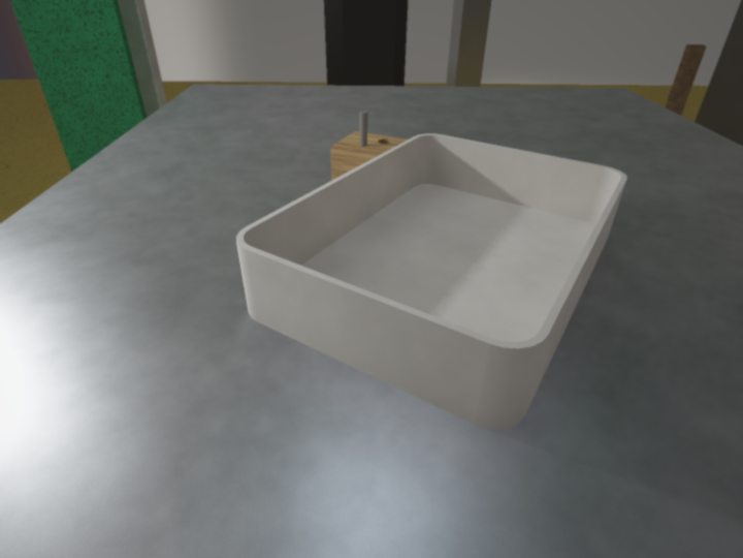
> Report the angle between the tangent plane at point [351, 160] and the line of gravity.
0 deg
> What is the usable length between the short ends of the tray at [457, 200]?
321mm
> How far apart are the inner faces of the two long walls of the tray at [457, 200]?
227mm
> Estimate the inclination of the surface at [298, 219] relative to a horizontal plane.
90 deg
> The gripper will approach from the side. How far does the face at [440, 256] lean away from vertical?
90 deg
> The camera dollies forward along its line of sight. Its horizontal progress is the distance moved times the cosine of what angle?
34 deg
